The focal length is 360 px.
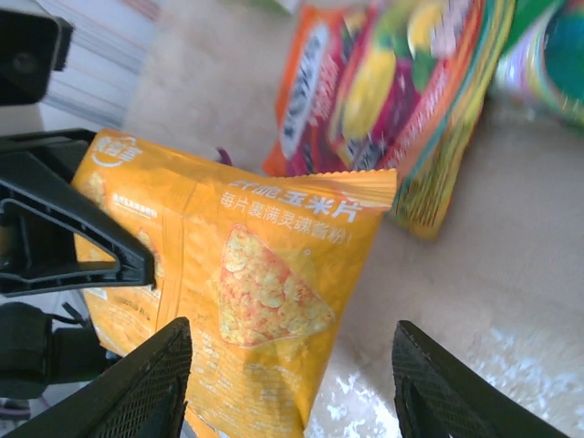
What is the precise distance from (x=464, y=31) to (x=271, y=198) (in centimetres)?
13.6

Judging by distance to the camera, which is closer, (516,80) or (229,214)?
(229,214)

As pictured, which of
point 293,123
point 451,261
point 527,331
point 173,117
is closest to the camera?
point 527,331

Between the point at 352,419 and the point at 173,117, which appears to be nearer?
the point at 352,419

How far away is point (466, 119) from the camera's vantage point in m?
0.18

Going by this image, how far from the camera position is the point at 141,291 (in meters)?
0.15

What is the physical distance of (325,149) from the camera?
0.761ft

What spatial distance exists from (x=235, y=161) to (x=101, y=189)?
0.691ft

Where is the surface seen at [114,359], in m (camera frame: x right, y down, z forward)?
(-0.210, 0.172, 0.428)

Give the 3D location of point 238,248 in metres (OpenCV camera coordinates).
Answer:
(-0.018, 0.011, 0.124)

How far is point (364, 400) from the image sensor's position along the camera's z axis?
0.20m

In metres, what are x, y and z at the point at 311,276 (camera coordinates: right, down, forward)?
(0.007, 0.020, 0.118)

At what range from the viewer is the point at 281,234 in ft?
0.39

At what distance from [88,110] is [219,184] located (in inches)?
25.79

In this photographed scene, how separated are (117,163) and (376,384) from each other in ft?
0.58

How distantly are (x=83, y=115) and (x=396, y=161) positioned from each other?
65.3 centimetres

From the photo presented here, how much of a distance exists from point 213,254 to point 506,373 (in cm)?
14.1

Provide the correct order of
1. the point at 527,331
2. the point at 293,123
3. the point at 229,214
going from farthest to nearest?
the point at 293,123 → the point at 527,331 → the point at 229,214

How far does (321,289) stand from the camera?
4.70 inches

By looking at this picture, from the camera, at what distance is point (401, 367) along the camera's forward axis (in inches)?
3.29

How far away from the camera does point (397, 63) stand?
0.19 m

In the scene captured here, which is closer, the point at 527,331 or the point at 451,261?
the point at 527,331

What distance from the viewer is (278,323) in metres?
0.12
